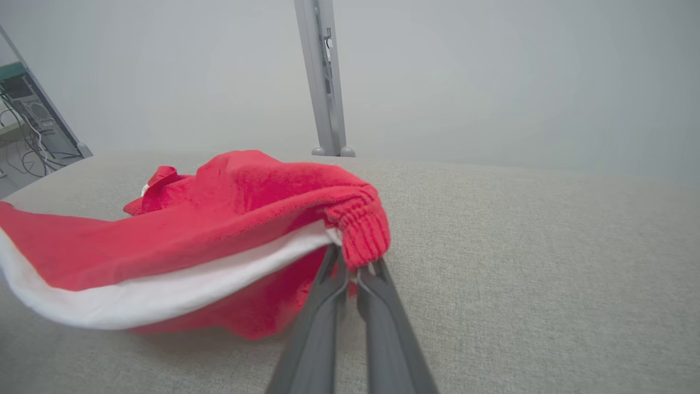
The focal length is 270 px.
From where the picture was taken, the surface at (270, 123) is about 70.3 cm away.
The surface at (523, 25) is at a depth of 44.9 cm.
In camera coordinates, the surface at (614, 201) has a depth of 28.2 cm.
Between the surface at (564, 308) and the surface at (304, 19), the one closer to the camera is the surface at (564, 308).
From the lens, the surface at (357, 96) is about 61.1 cm away.
A string stretched from the surface at (523, 25) to the surface at (517, 122) would measure 17.7 cm.
The depth at the surface at (517, 122) is 54.3 cm.
